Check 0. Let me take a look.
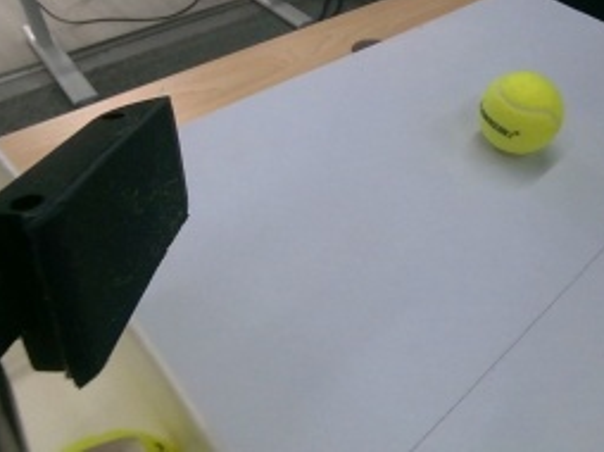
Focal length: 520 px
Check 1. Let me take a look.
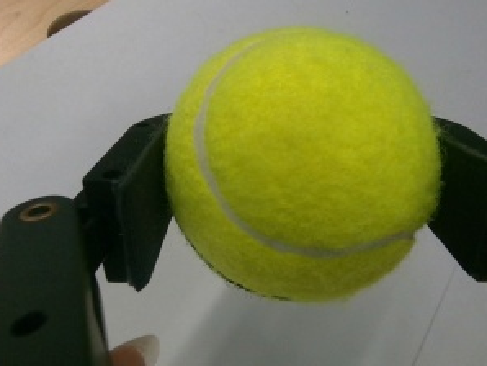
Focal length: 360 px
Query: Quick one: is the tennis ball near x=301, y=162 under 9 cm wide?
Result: yep
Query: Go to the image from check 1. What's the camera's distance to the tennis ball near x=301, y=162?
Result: 7.7 cm
